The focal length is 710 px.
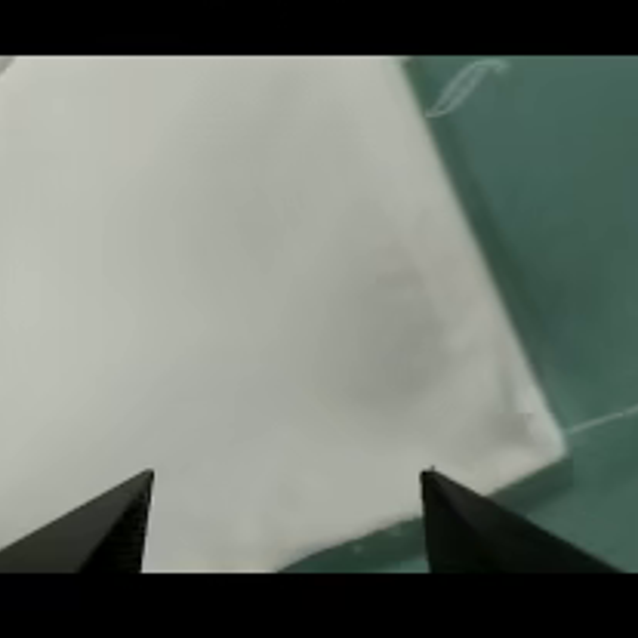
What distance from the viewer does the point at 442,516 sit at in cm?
17.7

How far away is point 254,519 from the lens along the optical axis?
32.4 cm

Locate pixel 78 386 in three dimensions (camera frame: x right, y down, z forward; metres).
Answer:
(-0.138, 0.039, 0.396)

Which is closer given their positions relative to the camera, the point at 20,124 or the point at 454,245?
the point at 454,245

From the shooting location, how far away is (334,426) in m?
0.290

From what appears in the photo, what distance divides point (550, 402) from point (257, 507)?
14.8 cm

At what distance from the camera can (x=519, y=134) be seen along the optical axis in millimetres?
234

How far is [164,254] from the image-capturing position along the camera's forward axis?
34.4 cm

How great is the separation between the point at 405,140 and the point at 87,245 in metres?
0.198

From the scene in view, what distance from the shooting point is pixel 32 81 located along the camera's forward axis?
14.89 inches

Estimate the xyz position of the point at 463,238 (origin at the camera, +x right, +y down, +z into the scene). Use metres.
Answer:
(0.050, -0.028, 0.248)

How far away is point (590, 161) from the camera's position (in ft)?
0.729

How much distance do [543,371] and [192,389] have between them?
172mm

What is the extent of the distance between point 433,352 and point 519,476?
0.052 meters

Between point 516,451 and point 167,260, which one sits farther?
point 167,260

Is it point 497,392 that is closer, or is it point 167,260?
point 497,392

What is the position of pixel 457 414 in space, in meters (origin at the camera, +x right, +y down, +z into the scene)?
(0.050, 0.035, 0.256)

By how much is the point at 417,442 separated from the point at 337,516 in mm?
54

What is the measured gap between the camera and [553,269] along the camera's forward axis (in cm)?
23.1

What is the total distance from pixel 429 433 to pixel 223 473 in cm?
11.5

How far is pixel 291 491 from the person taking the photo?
1.012 feet
